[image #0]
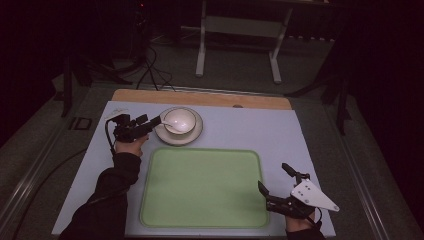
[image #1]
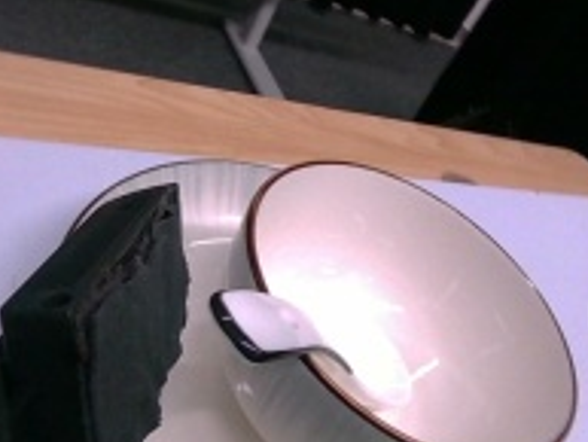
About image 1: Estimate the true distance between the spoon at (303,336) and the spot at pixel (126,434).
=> about 0.073 m
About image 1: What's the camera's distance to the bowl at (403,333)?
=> about 0.245 m
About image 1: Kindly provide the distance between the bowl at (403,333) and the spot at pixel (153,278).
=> about 0.172 m
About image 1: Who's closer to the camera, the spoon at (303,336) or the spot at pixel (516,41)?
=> the spoon at (303,336)
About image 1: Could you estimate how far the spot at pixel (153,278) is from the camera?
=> about 0.087 m
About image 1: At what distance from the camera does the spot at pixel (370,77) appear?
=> about 2.122 m
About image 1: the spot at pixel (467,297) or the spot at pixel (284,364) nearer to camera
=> the spot at pixel (284,364)
